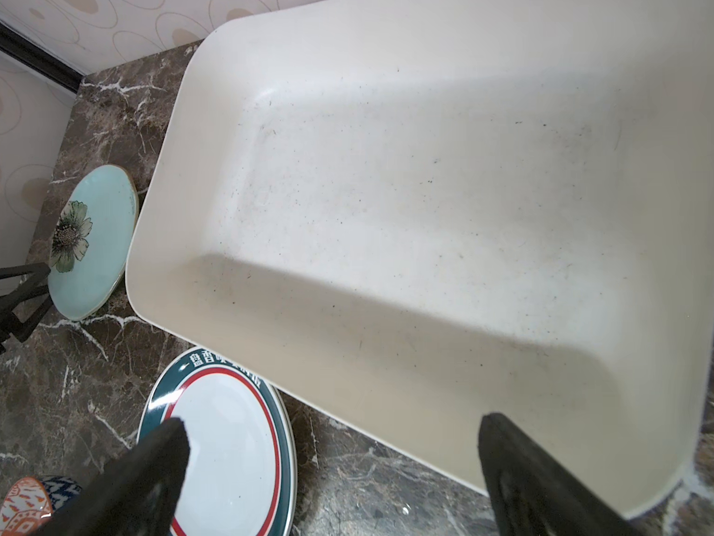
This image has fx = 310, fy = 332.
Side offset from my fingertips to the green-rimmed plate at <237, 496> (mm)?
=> left 78 mm
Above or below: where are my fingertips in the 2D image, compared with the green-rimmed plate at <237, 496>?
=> above
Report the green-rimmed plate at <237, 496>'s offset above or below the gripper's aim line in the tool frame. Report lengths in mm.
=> down 196 mm
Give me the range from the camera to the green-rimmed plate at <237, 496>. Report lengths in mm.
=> 259 mm
